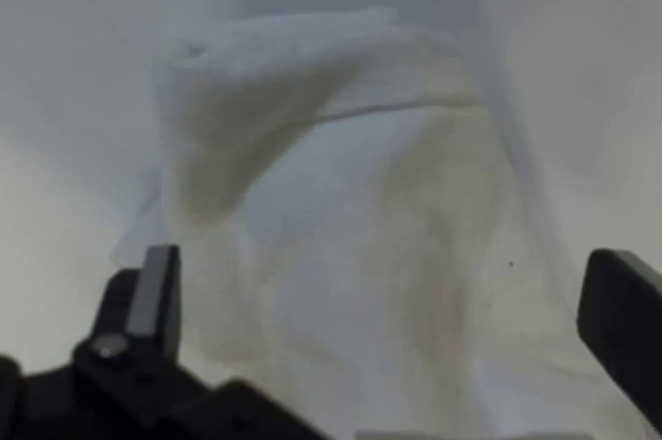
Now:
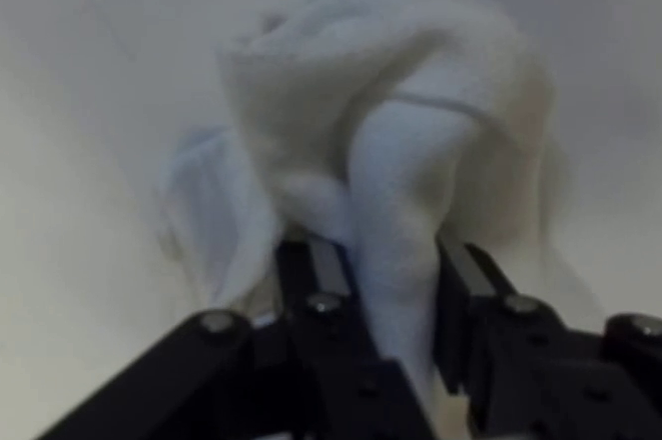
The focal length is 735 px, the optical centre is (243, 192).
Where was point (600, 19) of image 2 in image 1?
[568, 19]
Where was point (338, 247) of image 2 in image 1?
moved
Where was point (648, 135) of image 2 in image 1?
[625, 111]
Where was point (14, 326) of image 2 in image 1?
hidden
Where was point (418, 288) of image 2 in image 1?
moved
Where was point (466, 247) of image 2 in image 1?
on the gripper
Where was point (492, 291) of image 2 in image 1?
on the gripper
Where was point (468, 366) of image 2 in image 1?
on the gripper
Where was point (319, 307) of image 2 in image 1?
on the gripper
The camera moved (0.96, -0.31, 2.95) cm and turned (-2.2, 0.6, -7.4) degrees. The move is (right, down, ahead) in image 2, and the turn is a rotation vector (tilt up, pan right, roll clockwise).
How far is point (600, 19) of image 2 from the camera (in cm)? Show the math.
Same point in image 1: (568, 19)
Lens distortion: small
With the camera's turn undone = (568, 19) rotated by (2.2, -0.6, 7.4) degrees = (583, 33)
Disparity in x = 583 − 600 = -17 px
Pixels from centre = 583 − 243 = 340 px
Depth = (focal length × move right − pixels from centre × move ahead) / disparity = (735 × 0.96 − 340 × 2.95) / (-17) = (705.6 − 1003) / (-17) = -297.4 / (-17) = 17.5 cm
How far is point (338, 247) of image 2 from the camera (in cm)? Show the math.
Same point in image 1: it moved, so can't triangulate
Estimated depth ≈ 15.6 cm
